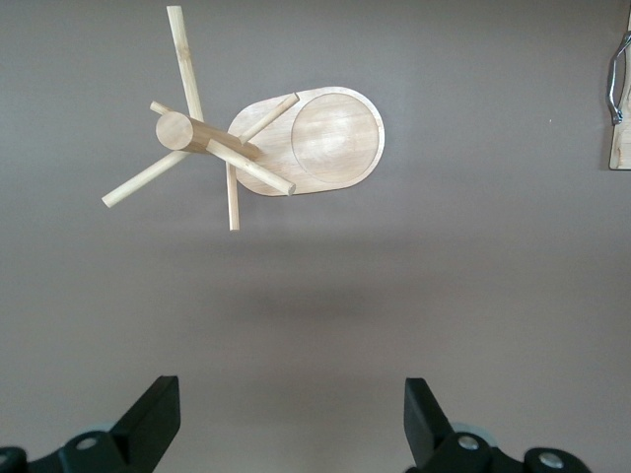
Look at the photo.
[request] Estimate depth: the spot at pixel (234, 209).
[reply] 38.7 cm
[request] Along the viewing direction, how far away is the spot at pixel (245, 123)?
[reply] 51.2 cm
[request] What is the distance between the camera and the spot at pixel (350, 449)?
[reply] 61.3 cm
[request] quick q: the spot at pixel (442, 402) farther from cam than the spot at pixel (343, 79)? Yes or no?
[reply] yes
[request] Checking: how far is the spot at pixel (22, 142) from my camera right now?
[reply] 52.0 cm
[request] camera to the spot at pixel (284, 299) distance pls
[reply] 56.4 cm
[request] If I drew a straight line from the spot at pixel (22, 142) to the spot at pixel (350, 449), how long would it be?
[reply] 66.5 cm
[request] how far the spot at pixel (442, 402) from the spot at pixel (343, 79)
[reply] 50.5 cm
